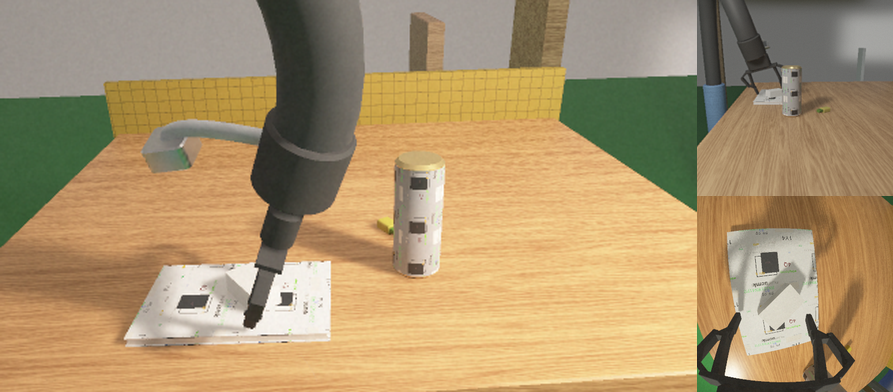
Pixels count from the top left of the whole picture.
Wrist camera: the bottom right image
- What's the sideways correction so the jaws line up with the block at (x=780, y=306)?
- right by 1.0 centimeters
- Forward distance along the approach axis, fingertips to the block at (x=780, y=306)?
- 0.6 centimeters
